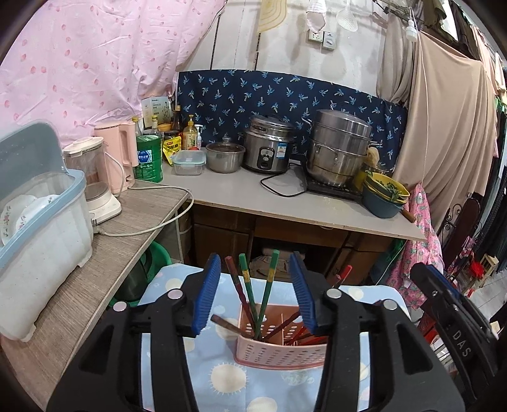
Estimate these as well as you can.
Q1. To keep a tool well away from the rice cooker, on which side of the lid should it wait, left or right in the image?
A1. left

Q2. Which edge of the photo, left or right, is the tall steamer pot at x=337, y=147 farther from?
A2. left

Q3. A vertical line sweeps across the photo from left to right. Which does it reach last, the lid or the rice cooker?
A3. the rice cooker

